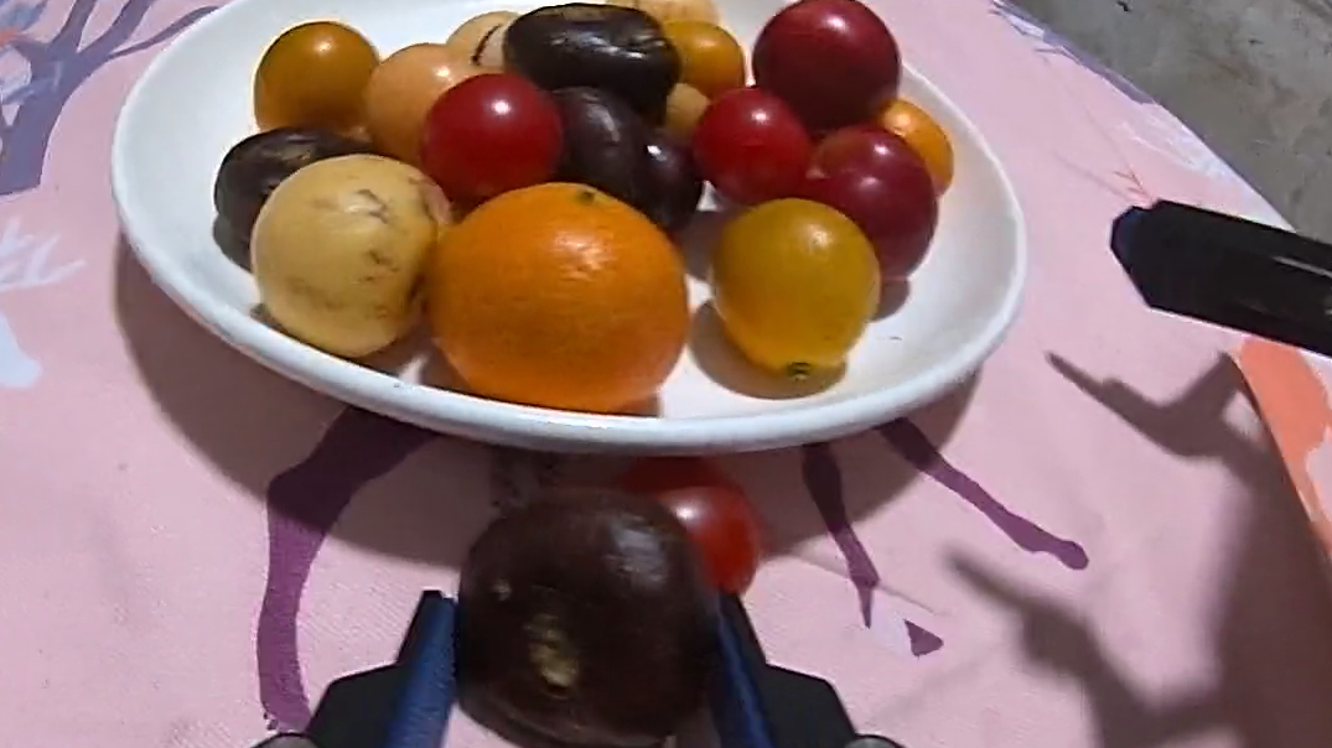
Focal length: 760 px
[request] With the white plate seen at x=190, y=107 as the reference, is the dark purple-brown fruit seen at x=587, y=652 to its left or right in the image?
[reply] right
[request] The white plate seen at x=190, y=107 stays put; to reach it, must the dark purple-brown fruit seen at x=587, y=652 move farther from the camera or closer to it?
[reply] farther
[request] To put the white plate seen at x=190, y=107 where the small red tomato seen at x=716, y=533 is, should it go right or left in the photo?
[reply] right
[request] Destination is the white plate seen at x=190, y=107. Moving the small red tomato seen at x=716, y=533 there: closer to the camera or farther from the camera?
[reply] farther
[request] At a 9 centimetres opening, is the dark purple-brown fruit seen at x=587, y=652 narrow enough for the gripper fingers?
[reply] yep
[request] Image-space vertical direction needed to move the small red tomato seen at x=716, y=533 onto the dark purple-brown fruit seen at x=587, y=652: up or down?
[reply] down
